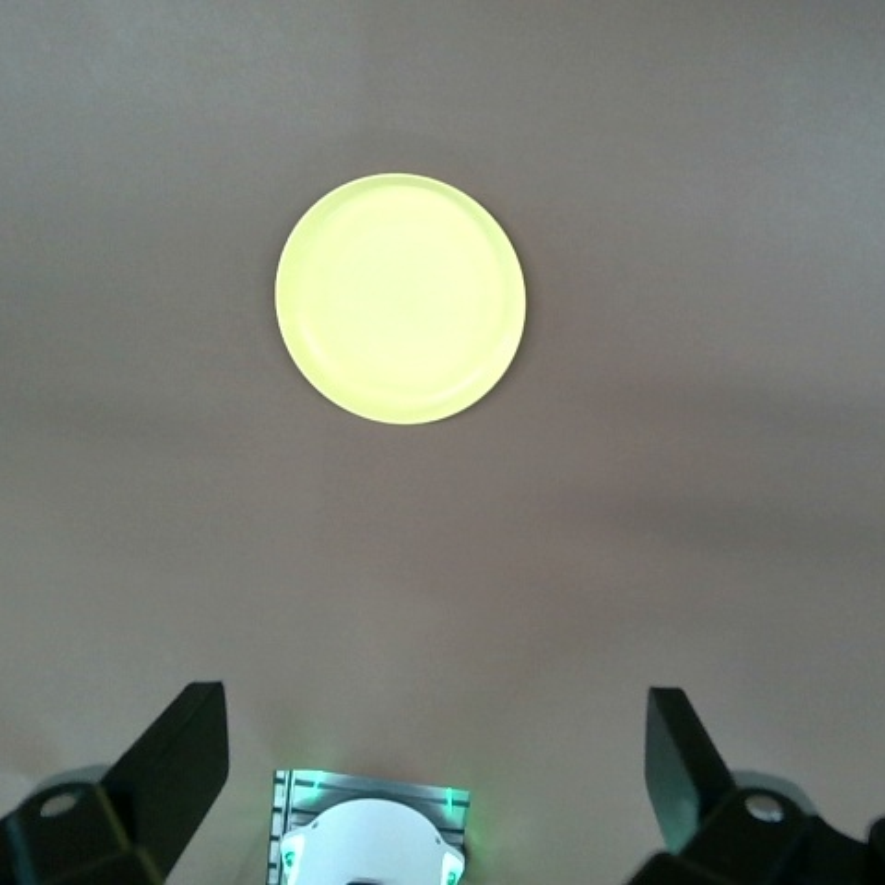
<question>In this image, how far are the gripper's fingertips from the yellow plate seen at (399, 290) in centimetres? Digits only.</question>
<answer>42.2</answer>
